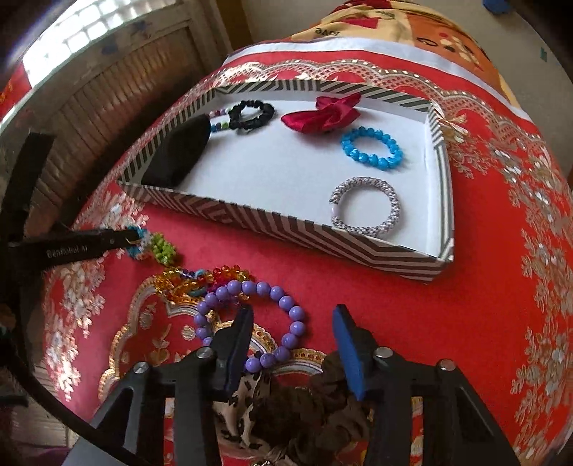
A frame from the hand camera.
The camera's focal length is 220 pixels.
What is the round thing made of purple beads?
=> A beaded bracelet
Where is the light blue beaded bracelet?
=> The light blue beaded bracelet is in the white box with striped edges.
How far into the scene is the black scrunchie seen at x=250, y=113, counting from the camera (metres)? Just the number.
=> 0.264
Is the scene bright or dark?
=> Bright
